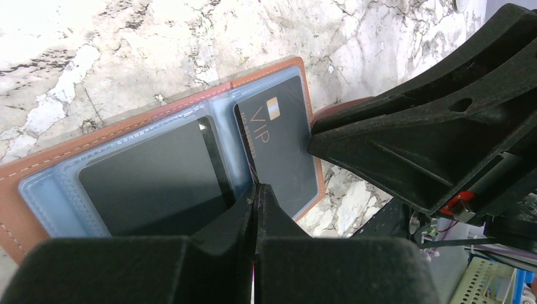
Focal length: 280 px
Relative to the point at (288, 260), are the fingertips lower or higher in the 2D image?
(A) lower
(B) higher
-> (B)
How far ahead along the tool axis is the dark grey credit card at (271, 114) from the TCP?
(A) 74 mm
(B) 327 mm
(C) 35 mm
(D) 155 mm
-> (C)
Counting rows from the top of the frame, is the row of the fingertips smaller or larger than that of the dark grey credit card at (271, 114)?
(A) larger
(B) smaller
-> (A)
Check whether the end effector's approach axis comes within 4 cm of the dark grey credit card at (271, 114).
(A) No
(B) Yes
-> (B)
